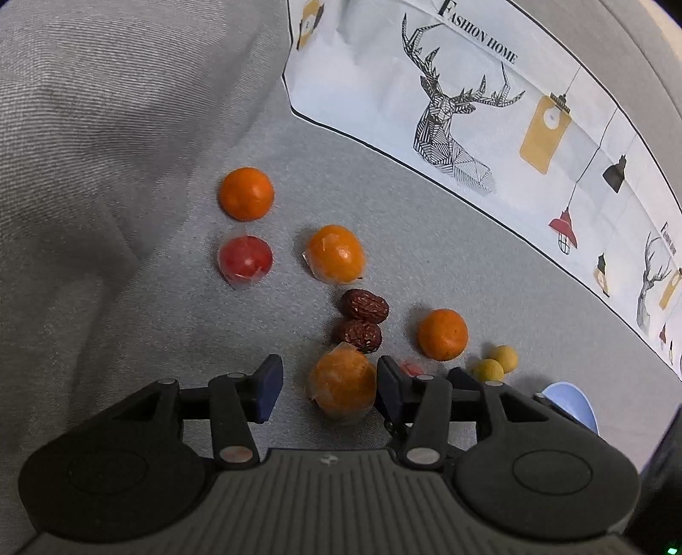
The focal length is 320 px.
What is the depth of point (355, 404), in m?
0.16
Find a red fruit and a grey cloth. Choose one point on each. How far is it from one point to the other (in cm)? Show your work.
Red fruit: at (245, 259), depth ≈ 18.6 cm
Grey cloth: at (128, 105), depth ≈ 9.2 cm
Gap in the image plane ≈ 6.3 cm
Depth gap = 18.6 - 9.2 = 9.4 cm
Straight-line distance = √(gap in the image plane² + depth gap²) = √(6.3² + 9.4²) = 11.3 cm
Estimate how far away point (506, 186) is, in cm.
36.7
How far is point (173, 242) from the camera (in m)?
0.19
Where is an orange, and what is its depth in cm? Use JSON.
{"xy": [247, 193], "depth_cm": 20.2}
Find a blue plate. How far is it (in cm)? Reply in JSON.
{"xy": [562, 394], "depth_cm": 25.2}
